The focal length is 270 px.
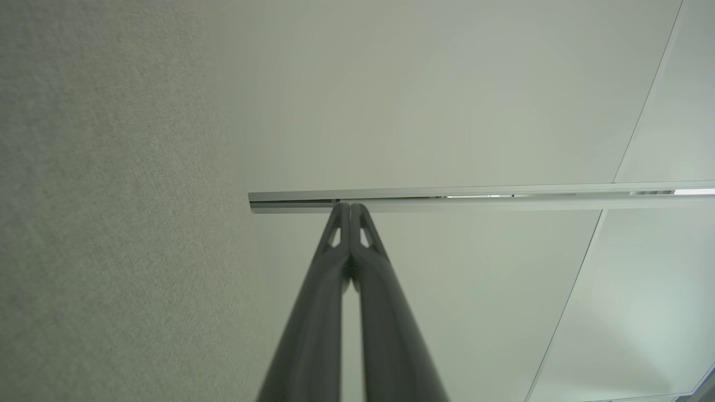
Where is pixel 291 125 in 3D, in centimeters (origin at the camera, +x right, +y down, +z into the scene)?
(-16.1, -16.0, 67.3)

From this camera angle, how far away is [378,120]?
0.670 m

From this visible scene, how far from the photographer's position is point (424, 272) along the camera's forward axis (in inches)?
33.93

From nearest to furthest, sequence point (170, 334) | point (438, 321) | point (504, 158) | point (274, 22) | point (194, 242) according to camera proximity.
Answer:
point (170, 334) → point (194, 242) → point (274, 22) → point (504, 158) → point (438, 321)

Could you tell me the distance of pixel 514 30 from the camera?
0.592 meters

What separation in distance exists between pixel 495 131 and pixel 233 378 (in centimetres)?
71.8

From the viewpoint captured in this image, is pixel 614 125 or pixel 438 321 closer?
pixel 614 125

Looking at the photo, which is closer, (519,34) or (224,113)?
(224,113)

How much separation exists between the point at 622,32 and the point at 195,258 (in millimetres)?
921

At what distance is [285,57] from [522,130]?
596mm

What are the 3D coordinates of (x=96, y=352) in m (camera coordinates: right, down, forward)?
(-0.157, 0.098, 0.155)

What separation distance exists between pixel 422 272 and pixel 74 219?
32.85 inches

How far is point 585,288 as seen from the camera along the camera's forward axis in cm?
88.9

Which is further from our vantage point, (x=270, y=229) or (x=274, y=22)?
(x=270, y=229)

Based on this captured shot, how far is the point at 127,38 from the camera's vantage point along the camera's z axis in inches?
7.51

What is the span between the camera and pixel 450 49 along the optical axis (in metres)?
0.609

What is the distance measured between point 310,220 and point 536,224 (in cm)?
66.3

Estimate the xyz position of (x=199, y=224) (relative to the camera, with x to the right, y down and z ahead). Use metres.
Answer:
(-0.158, 0.033, 0.271)

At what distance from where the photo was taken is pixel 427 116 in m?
0.668

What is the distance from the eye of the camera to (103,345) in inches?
6.30

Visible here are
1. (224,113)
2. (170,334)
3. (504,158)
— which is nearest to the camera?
(170,334)

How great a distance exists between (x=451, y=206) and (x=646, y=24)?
0.601 meters

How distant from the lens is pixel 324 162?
0.710m
